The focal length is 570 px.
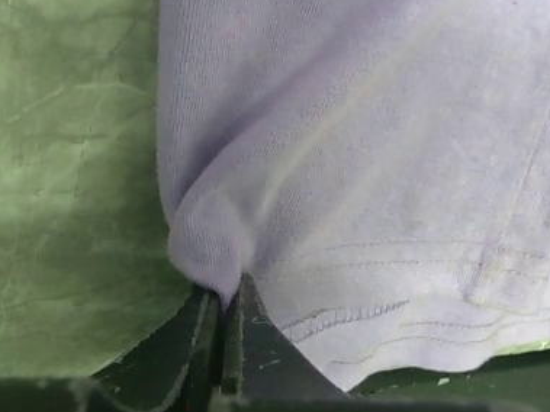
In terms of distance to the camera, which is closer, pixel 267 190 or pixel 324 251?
pixel 267 190

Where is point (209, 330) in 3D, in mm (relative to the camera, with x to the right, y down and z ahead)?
(-12, 22, 102)

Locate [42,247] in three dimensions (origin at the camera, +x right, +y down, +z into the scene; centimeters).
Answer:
(-5.2, 0.9, 12.5)

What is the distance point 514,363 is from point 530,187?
10.1 centimetres

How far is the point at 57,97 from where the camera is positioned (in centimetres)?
11.0

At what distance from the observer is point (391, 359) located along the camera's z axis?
195 mm

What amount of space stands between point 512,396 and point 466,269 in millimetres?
107

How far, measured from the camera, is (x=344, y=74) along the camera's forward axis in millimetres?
129

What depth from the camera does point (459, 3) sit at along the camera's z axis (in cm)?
13.6

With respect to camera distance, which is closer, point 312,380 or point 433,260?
point 312,380

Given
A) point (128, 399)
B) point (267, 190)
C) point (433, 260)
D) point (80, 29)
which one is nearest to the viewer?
point (128, 399)

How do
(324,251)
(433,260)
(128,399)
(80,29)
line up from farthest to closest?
1. (433,260)
2. (324,251)
3. (80,29)
4. (128,399)

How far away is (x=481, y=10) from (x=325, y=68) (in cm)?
4.4

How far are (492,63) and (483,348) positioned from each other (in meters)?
0.11

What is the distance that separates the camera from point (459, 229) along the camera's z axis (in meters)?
0.18

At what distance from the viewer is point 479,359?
218 millimetres

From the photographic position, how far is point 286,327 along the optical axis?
0.538 feet

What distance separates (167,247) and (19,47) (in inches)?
2.14

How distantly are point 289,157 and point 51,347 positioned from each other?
0.08 meters

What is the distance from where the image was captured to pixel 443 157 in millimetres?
160

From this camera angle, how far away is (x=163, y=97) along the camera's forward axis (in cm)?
11.8

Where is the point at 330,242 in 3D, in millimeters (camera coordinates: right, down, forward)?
(15, 10, 156)
